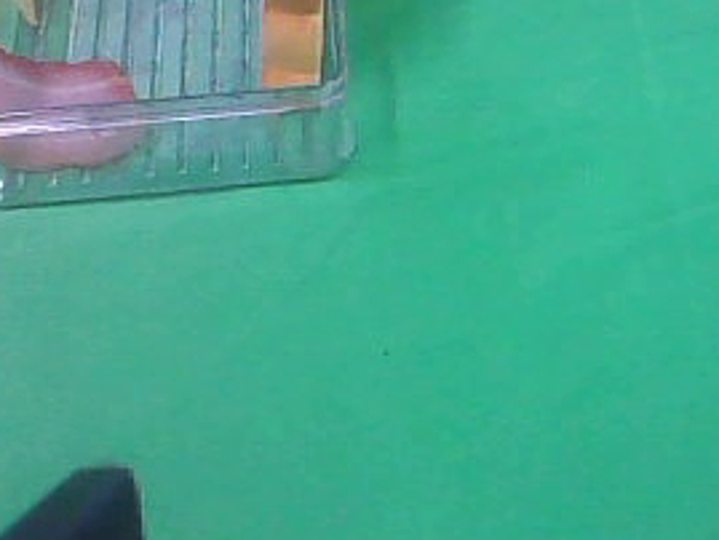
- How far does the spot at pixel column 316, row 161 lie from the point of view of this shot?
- The spot at pixel column 316, row 161 has a depth from the camera of 45.7 centimetres.
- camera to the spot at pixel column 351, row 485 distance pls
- The spot at pixel column 351, row 485 lies at roughly 39.2 centimetres from the camera.
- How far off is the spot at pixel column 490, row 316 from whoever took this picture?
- The distance between the lens and the spot at pixel column 490, row 316 is 42.1 centimetres.
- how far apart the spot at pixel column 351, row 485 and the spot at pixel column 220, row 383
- The actual distance between the spot at pixel column 351, row 485 and the spot at pixel column 220, row 383 is close to 5.4 centimetres.
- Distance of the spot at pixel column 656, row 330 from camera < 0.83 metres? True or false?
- true
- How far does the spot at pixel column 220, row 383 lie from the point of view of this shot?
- In camera coordinates, the spot at pixel column 220, row 383 has a depth of 41.5 centimetres.
